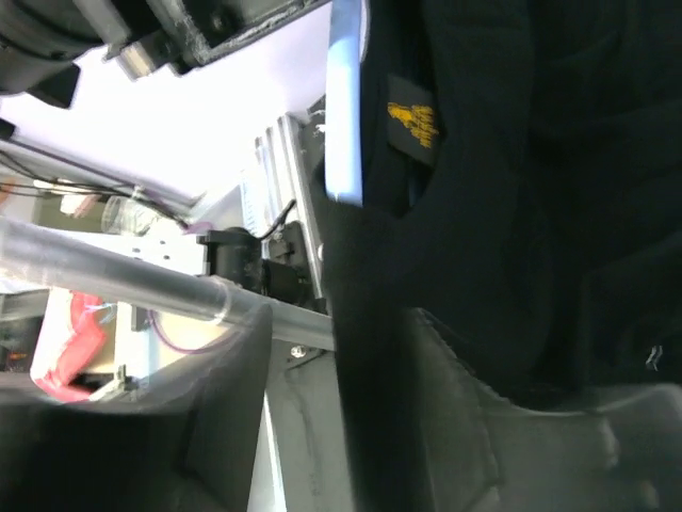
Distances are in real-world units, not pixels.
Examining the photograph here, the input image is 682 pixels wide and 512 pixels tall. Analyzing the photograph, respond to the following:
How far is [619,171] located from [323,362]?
361 mm

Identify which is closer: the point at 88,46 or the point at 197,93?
the point at 88,46

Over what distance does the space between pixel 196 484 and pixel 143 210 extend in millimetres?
1010

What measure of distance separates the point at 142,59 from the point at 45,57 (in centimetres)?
7.5

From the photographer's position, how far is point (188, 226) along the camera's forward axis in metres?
0.813

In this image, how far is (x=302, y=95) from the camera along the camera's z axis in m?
0.663

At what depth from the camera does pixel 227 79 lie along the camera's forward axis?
2.027 feet

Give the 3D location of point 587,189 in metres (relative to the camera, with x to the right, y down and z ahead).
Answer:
(0.212, -0.062, 0.361)

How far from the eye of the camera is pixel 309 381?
513mm

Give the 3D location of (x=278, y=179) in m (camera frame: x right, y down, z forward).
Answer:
(-0.105, -0.127, 0.658)

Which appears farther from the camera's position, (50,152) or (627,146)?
(50,152)

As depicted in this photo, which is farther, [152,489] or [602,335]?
[602,335]

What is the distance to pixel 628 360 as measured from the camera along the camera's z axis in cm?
31.3

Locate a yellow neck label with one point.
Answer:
[415, 123]

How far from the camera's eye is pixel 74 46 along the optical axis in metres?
0.162

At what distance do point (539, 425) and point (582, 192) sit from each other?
0.371m

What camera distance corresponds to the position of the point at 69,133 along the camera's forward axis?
647mm

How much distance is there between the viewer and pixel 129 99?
616mm
